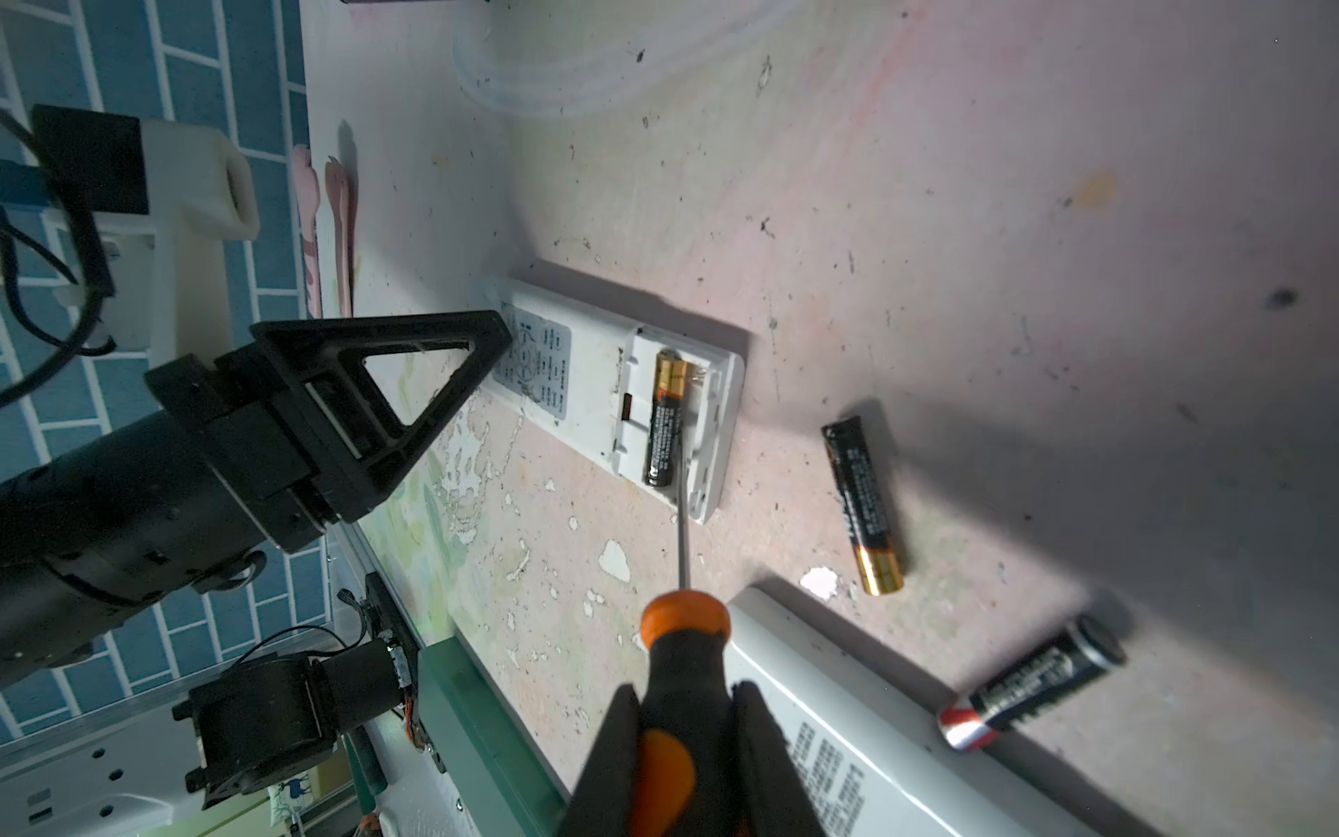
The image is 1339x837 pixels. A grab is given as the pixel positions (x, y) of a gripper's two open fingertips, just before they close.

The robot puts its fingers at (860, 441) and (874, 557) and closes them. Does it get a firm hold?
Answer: No

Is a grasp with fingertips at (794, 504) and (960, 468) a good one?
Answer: Yes

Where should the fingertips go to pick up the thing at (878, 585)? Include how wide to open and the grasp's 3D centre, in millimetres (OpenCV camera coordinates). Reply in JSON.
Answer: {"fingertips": [[815, 508], [932, 492]], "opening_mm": 32, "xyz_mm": [50, 16, 126]}

